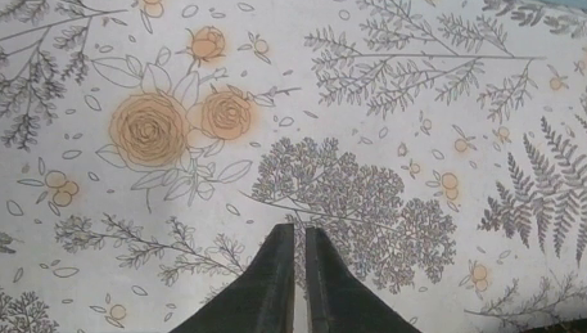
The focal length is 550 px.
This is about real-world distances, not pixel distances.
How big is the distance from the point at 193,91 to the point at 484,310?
219mm

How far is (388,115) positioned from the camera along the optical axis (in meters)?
0.33

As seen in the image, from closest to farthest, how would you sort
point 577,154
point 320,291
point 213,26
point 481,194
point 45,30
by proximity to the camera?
point 320,291 < point 45,30 < point 213,26 < point 481,194 < point 577,154

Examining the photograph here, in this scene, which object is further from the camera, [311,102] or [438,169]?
[438,169]

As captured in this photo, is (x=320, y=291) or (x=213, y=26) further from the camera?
(x=213, y=26)

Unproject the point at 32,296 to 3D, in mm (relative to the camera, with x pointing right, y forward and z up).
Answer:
(-124, 266, -62)

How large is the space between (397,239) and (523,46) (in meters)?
0.16

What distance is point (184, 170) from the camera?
29.1 centimetres

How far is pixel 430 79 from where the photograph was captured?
0.34 metres

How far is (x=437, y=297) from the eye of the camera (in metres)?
0.33

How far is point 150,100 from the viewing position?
28.9 cm

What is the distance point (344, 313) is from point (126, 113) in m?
0.22

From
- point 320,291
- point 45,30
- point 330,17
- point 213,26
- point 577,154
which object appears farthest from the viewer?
point 577,154

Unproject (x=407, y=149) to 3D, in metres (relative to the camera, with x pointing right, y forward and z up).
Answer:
(0.069, 0.330, 0.010)

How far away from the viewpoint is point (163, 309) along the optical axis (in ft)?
0.93

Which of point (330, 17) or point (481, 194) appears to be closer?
point (330, 17)

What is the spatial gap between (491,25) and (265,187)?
18.5 centimetres

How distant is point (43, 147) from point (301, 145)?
0.434ft

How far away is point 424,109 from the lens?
1.102ft

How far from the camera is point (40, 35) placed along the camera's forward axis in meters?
0.28

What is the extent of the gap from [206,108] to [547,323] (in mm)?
255

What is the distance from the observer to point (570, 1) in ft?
1.19

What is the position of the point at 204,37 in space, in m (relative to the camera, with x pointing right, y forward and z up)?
(-0.047, 0.300, 0.069)
